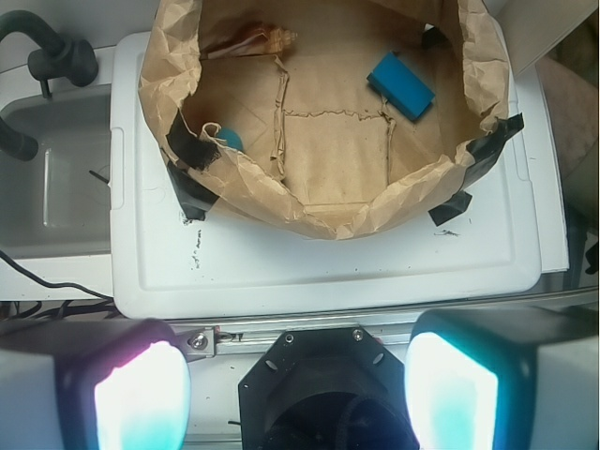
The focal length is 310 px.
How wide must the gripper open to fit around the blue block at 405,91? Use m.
0.035 metres wide.
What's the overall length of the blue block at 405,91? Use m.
0.062 metres end to end.
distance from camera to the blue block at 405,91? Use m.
0.289 metres.
